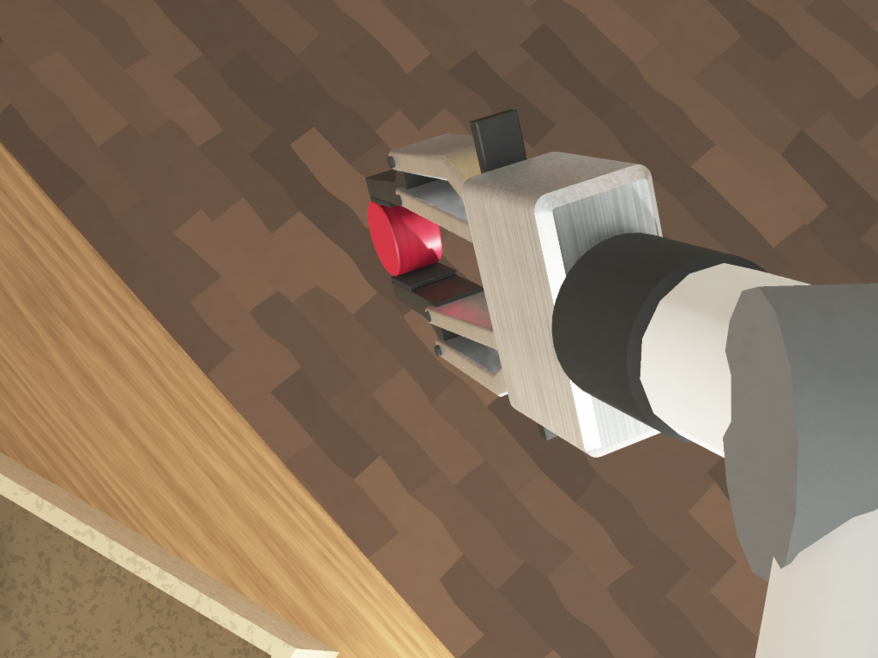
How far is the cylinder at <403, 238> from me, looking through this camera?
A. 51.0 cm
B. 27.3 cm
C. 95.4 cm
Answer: A.
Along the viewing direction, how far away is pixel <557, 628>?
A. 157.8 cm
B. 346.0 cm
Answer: A.
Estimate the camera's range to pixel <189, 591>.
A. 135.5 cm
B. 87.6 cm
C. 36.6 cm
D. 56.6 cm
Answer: D.
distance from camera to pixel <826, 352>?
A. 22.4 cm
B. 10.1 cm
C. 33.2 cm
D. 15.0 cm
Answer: A.
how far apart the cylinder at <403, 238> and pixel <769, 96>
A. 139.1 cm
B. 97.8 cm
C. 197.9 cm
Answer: A.
